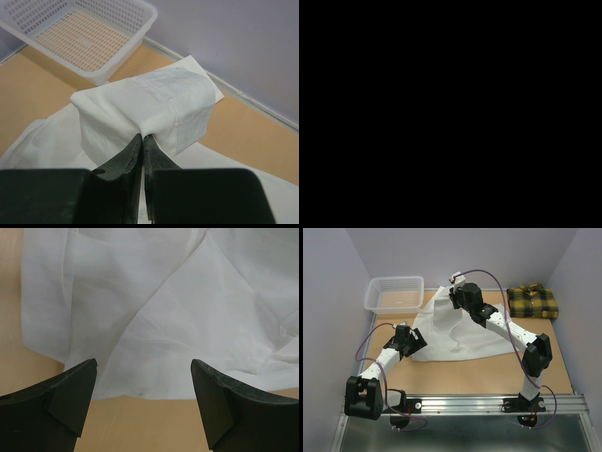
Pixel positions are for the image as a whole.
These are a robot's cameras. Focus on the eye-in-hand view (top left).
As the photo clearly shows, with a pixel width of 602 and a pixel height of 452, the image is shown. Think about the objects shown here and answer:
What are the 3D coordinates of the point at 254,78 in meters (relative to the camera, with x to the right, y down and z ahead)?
(0.253, -0.084, 0.443)

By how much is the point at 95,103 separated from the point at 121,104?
2.5 centimetres

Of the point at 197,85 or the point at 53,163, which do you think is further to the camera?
the point at 53,163

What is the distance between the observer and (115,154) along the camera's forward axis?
177 mm

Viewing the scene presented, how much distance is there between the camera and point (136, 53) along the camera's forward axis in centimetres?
52.7

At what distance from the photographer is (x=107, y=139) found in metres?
0.18

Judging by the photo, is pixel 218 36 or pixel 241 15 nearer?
pixel 241 15

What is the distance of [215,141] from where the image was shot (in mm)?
428

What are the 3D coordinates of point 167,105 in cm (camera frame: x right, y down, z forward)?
(1.5, -0.7, 16.2)

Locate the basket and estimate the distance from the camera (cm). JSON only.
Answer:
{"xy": [88, 35], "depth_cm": 54.4}

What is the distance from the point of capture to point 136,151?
0.10 m

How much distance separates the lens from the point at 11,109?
17.13 inches

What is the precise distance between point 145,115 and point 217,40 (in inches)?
14.22

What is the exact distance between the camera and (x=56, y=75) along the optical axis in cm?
48.2

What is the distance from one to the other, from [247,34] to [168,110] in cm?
32.5

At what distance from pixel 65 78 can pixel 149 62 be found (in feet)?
0.75

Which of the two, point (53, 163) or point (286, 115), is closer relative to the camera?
point (53, 163)

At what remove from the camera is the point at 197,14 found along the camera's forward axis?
408mm
